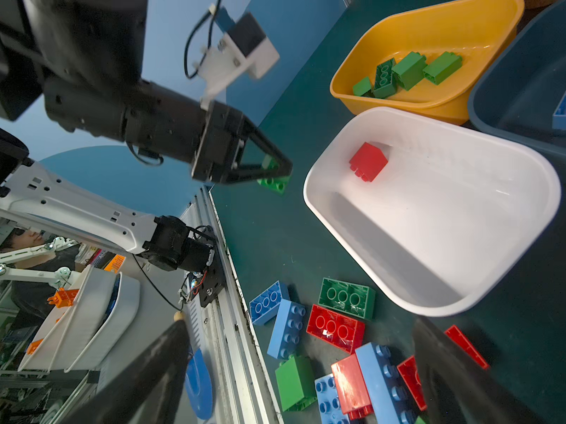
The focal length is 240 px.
**Which would a tape measure from the camera show a bigger reading for, the long blue brick near (x=386, y=390) or the red block near (x=369, y=161)?
1) the red block 2) the long blue brick**
1

**If someone said the red block near (x=369, y=161) is nearer the camera than the long blue brick near (x=386, y=390), would they be wrong or right?
1) wrong 2) right**
1

